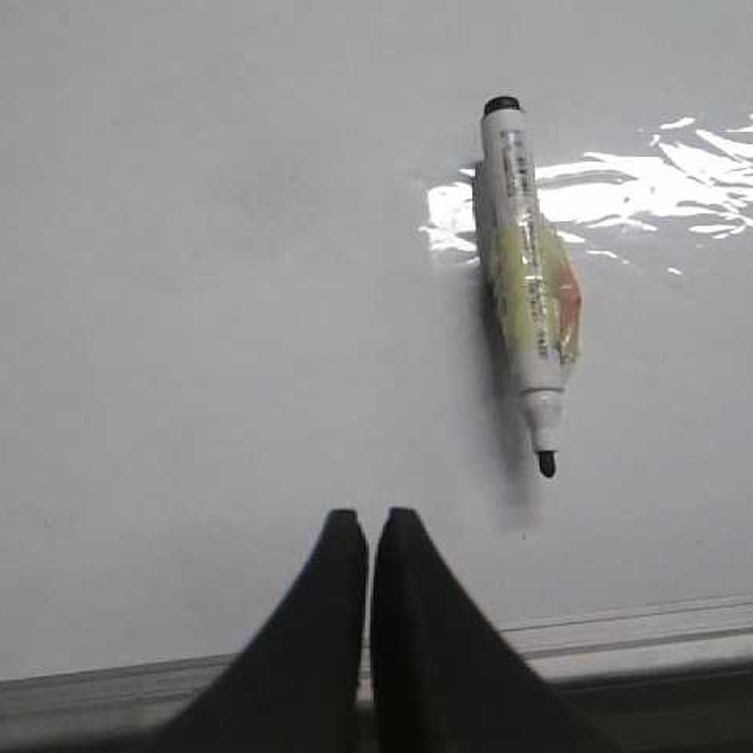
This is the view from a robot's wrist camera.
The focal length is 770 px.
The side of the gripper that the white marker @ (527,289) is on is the right.
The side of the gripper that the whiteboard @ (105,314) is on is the left.
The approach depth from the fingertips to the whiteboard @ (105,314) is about 16.3 cm.
